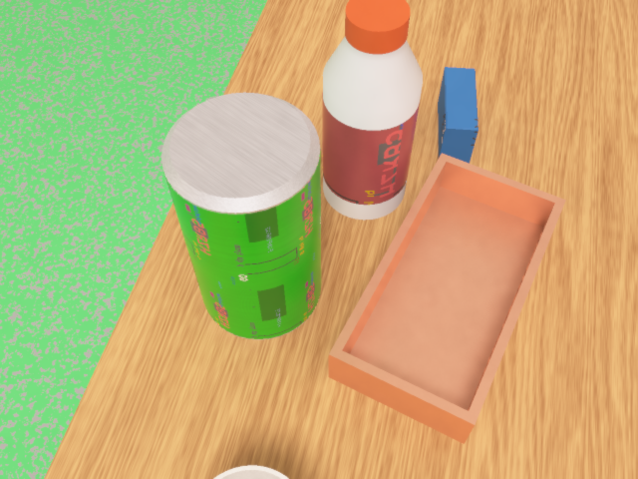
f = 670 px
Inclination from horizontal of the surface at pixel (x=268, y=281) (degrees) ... 90°
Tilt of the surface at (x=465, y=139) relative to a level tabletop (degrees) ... 90°
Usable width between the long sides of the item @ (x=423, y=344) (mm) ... 65 millimetres
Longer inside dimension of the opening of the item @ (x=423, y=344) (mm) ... 135 millimetres
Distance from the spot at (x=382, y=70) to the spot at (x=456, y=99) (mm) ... 110 millimetres
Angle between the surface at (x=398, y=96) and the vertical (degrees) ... 26°
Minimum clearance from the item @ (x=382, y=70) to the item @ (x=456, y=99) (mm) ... 26 millimetres
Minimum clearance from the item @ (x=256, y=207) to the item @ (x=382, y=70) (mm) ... 36 millimetres
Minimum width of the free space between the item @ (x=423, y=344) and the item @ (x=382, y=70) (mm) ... 13 millimetres
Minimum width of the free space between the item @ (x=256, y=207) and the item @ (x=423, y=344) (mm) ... 24 millimetres
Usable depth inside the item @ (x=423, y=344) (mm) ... 23 millimetres
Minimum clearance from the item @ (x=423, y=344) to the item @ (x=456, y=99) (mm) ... 17 millimetres
